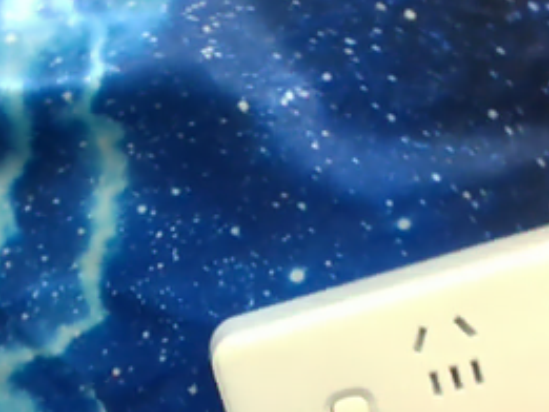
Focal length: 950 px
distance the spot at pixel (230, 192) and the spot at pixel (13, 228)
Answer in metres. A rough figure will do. 0.07 m
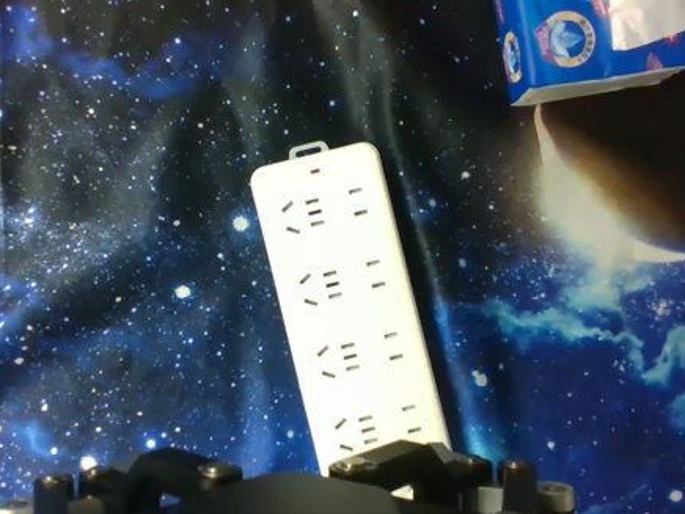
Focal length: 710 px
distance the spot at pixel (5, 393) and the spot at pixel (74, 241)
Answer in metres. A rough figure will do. 0.10 m
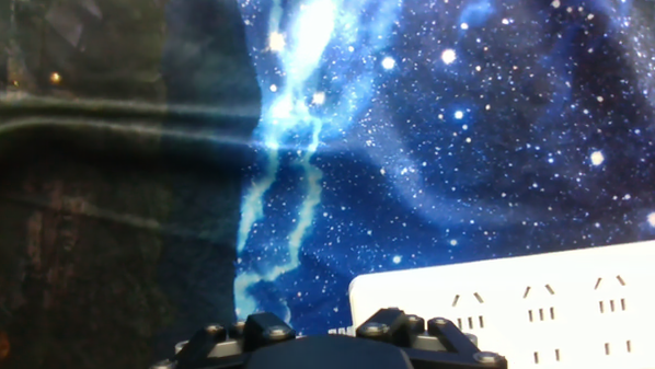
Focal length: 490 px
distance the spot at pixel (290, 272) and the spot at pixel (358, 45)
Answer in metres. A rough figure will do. 0.15 m
